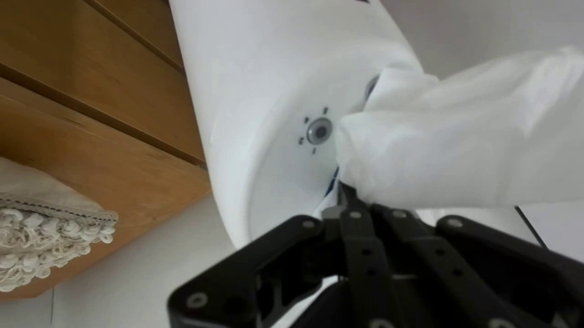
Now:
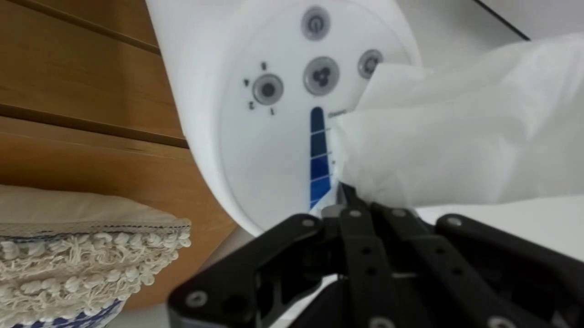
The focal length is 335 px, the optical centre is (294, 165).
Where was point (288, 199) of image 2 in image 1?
hidden
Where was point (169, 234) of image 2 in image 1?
[91, 225]
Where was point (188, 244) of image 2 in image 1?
[109, 240]
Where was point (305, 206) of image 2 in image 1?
hidden
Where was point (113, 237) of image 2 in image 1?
[24, 216]
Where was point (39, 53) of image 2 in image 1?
out of view
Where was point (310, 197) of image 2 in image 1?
hidden
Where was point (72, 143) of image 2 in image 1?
[1, 96]
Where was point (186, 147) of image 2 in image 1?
[130, 134]
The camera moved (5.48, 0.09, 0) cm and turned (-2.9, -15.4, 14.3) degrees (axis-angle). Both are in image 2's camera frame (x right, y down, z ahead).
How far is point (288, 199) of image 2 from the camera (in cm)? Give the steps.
In image 1: hidden, so can't triangulate
Depth by eye: about 17.8 cm
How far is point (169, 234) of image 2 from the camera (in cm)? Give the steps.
In image 1: (91, 225)
Lens distortion: small
Corrected for the turn = (91, 225) rotated by (2.9, 15.4, -14.3) degrees = (216, 235)
Parallax in x = 216 - 169 = 47 px
Pixels from centre = 216 - 294 = -78 px
Depth = (focal length * move right - pixels from centre * move ahead) / parallax = (335 * 5.48 - (-78) * 0) / 47 = (1835.8 - 0) / 47 = 1835.8 / 47 = 39.1 cm
